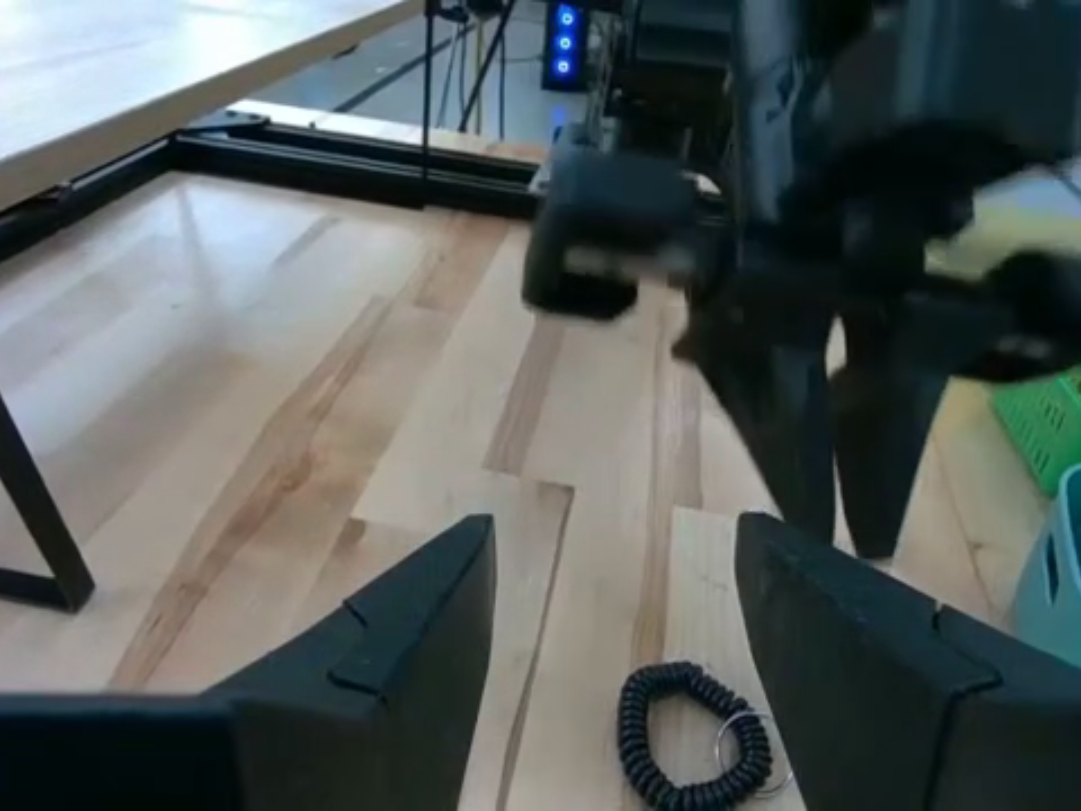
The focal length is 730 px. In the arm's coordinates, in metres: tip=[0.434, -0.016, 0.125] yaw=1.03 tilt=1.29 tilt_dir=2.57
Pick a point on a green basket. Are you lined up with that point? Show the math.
Green basket: pixel (1068, 435)
Going straight down, the gripper lands: below the picture
Offset right in the picture ≈ 0.237 m
Offset up in the picture ≈ 0.186 m
Picture right, in the arm's axes = (cos(yaw), sin(yaw)) = (cos(1.03), sin(1.03)) = (0.515, 0.857)
Picture up, in the arm's axes = (-sin(yaw), cos(yaw)) = (-0.857, 0.515)
Move = offset right · picture right + offset up · picture up = 0.237 · (0.515, 0.857) + 0.186 · (-0.857, 0.515) = (-0.037, 0.299) m
Target = tip + move = (0.434, -0.016) + (-0.037, 0.299) = (0.397, 0.283) m
Distance to move = √((-0.037)² + 0.299²) = 0.301 m
Lined up (within 0.02 m)? 0.301 ≥ 0.02, so no
